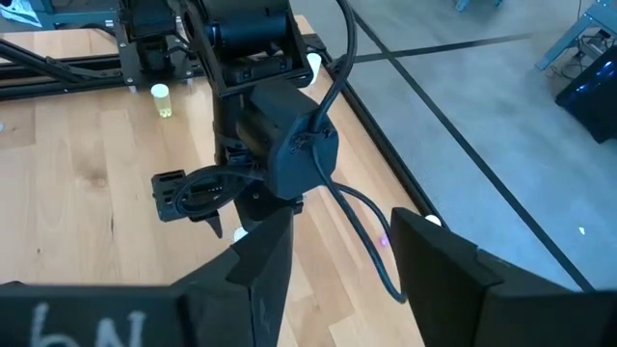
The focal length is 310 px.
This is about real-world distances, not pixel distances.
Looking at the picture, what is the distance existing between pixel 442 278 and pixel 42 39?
33.54 inches

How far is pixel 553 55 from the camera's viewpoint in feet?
8.772

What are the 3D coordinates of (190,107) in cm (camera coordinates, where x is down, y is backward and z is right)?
(-12.3, -60.4, -22.9)

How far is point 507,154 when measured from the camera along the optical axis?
6.588 feet

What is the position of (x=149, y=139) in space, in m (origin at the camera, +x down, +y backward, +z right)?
(-0.054, -0.545, -0.279)

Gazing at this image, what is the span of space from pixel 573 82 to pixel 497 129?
0.902 meters

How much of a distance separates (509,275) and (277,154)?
0.534ft

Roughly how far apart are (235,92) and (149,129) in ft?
1.326

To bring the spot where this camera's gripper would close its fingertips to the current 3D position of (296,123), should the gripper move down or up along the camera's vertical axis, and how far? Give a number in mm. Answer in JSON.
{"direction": "up", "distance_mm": 49}

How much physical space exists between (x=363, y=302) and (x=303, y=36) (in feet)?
2.069

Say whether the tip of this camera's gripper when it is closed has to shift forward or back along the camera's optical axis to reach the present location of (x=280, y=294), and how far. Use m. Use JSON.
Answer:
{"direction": "back", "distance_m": 0.022}

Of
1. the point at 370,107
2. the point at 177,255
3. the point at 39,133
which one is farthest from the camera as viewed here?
the point at 370,107

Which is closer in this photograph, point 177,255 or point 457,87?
point 177,255

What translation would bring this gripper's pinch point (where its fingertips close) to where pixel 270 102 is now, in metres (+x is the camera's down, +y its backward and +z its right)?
(-0.065, -0.107, -0.036)

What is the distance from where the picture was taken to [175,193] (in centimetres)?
28.7

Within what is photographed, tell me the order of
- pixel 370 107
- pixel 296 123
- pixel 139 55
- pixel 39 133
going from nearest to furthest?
pixel 296 123
pixel 39 133
pixel 139 55
pixel 370 107

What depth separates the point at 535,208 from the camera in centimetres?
179.4

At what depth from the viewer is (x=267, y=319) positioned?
3.10 inches

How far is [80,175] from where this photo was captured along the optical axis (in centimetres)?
48.2

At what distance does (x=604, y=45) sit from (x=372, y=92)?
2204 millimetres

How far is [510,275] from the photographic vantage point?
61 mm

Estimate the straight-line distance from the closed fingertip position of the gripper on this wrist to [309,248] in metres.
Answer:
0.393

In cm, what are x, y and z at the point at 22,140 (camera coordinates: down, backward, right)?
(-4.8, -49.6, -46.4)

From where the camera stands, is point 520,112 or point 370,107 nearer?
point 370,107

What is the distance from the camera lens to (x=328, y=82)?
2.384 ft

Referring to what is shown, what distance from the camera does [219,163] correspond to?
0.310m

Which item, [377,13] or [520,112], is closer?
[520,112]
